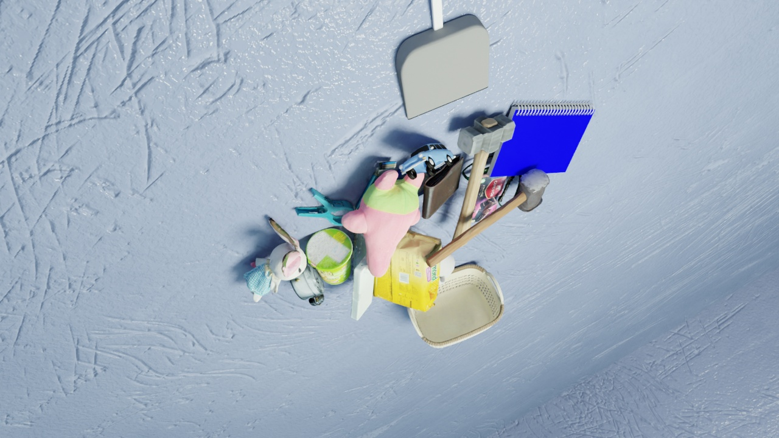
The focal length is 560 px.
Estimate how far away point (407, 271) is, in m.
1.24
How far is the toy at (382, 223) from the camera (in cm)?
111.6
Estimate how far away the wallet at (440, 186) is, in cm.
116.6
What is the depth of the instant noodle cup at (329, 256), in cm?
120.9
